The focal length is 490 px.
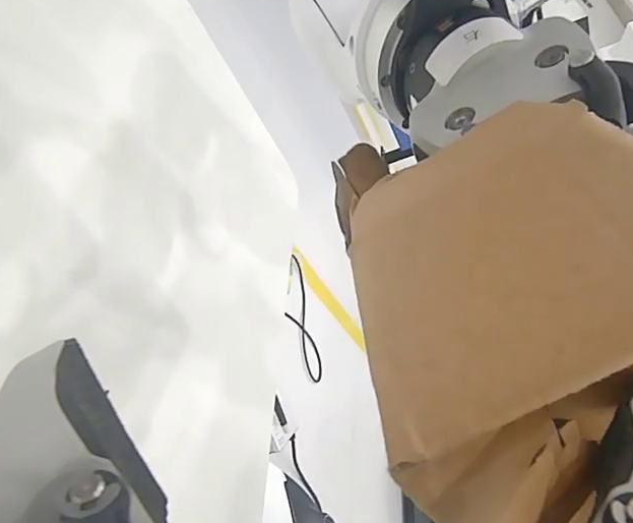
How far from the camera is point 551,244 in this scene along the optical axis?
3.95 inches

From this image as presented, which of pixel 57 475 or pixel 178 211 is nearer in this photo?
pixel 57 475

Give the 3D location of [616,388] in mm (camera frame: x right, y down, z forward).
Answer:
(71, 29, 104)

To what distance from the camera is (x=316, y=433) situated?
163.9cm

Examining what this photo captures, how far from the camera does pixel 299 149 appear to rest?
2276 mm

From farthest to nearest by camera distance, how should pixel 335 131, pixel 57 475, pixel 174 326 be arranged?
pixel 335 131 > pixel 174 326 > pixel 57 475

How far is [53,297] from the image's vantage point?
0.261 metres

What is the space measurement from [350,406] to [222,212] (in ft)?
5.382

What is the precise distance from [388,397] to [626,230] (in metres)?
0.058

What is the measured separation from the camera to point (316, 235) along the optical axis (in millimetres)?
2151

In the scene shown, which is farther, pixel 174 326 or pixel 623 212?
pixel 174 326

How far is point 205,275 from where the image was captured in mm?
387

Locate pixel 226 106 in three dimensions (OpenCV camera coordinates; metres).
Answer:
(-0.082, -0.141, 0.493)

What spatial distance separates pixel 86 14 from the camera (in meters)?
0.351

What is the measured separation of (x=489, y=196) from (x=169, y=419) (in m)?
0.253

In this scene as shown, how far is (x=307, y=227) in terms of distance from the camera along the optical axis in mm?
2103

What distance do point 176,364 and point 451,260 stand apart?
0.837 ft

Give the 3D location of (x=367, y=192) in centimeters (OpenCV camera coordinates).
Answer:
(1.7, -2.3, 16.9)

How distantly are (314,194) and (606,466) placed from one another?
7.223 ft

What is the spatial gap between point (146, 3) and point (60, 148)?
0.181 metres

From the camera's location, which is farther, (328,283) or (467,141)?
(328,283)

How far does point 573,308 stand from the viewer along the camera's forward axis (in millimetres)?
87

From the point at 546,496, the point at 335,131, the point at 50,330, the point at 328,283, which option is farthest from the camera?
the point at 335,131
